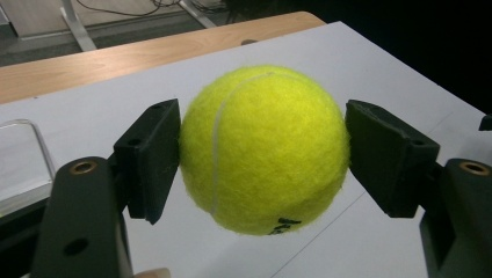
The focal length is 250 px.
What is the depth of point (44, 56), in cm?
129.5
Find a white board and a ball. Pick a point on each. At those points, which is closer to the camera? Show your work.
White board: pixel (359, 70), depth ≈ 46.2 cm
Ball: pixel (263, 148), depth ≈ 8.0 cm
Compare the depths: 8.0 < 46.2
Closer: ball
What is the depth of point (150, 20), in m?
1.732
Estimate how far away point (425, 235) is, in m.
0.075
